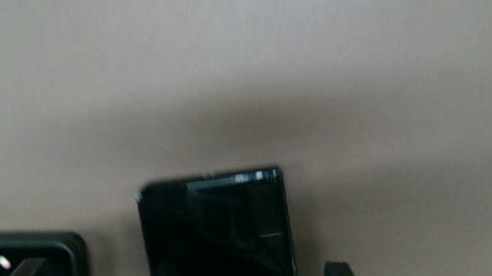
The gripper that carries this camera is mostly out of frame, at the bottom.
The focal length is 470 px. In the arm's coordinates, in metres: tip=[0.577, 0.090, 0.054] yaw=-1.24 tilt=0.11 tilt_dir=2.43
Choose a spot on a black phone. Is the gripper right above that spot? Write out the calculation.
Black phone: at (217, 229)
Going straight down, the gripper lands at: (206, 213)
Error right in the picture ≈ 0.006 m
Error up in the picture ≈ -0.007 m
Picture right, in the arm's axes = (cos(yaw), sin(yaw)) = (cos(-1.24), sin(-1.24)) = (0.325, -0.946)
Picture up, in the arm's axes = (-sin(yaw), cos(yaw)) = (0.946, 0.325)
Move = error right × picture right + error up × picture up = 0.006 × (0.325, -0.946) + (-0.007) × (0.946, 0.325) = (-0.005, -0.008) m
Target = tip + move = (0.577, 0.090) + (-0.005, -0.008) = (0.572, 0.082) m
Length of the move = √((-0.005)² + (-0.008)²) = 0.009 m
Lined up (within 0.02 m)? 0.009 < 0.02, so yes
